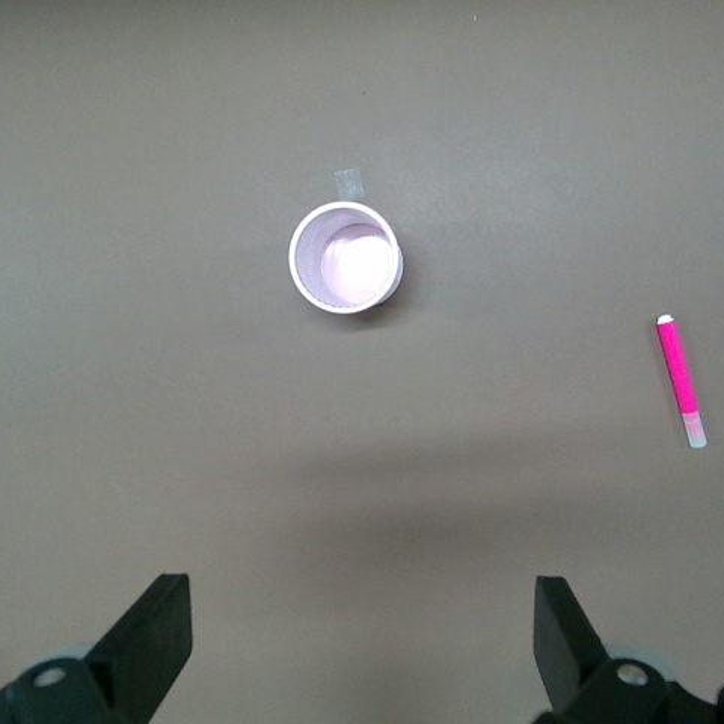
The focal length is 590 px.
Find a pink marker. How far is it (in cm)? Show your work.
Pixel: (670, 338)
Edges: (663, 315), (698, 446)
Size in the image = sqrt((698 - 663)**2 + (446 - 315)**2) = 136 px
Real size ~ 13.4 cm
Distance = focal length * real size / size in the image = 590 * 13.4 / 136 = 58.1 cm
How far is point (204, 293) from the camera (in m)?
0.580
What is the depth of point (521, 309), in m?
0.564
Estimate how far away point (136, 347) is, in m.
0.590
